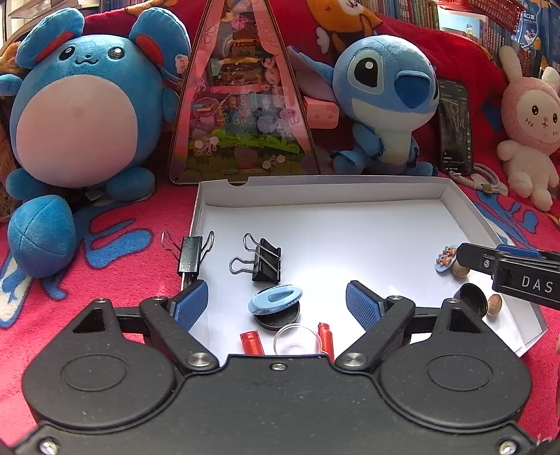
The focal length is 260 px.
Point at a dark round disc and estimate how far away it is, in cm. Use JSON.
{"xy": [275, 321], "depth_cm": 17.0}
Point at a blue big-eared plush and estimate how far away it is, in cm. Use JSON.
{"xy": [382, 81], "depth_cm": 23.3}
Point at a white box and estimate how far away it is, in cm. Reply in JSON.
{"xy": [376, 231], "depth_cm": 24.8}
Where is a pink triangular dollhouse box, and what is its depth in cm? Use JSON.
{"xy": [242, 122], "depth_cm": 27.0}
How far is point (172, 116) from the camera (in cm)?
25.8
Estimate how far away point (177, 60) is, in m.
0.225
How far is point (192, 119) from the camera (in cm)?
25.7
